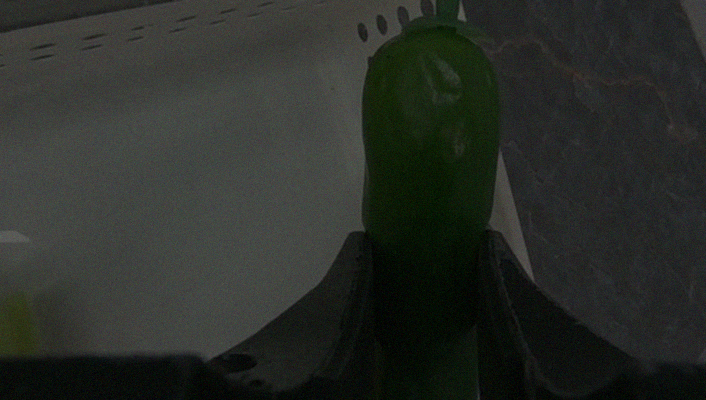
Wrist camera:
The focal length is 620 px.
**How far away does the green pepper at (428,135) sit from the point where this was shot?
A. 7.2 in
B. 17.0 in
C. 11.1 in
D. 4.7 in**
D

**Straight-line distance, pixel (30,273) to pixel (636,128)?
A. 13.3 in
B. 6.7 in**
A

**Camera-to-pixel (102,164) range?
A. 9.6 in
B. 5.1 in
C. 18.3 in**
A

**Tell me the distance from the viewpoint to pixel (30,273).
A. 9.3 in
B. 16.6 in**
A

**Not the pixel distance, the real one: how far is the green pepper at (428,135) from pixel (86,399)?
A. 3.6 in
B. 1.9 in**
A

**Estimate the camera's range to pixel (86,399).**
1.4 in

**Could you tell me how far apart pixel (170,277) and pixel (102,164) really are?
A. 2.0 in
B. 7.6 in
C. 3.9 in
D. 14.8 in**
A

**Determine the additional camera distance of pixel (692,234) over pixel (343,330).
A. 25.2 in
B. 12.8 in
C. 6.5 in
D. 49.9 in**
B

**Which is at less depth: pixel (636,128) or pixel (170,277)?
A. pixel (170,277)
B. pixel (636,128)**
A

